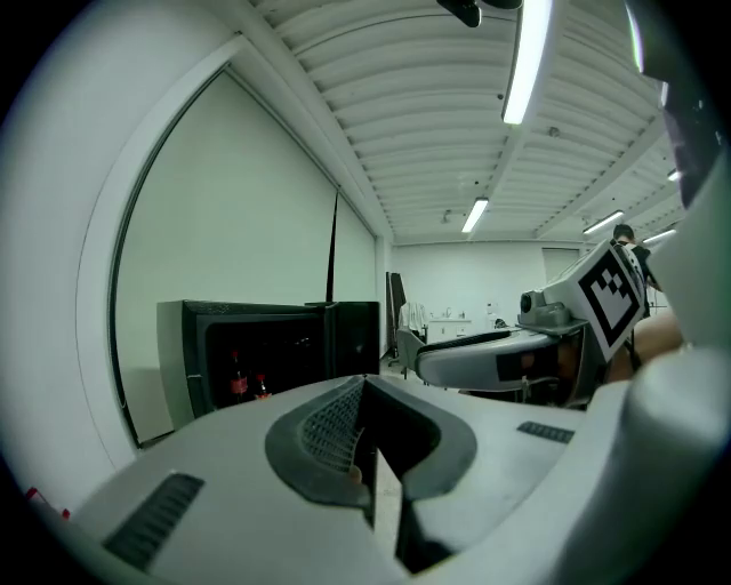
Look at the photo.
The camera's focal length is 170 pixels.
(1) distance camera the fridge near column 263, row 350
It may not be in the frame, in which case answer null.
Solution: ~0.5 meters
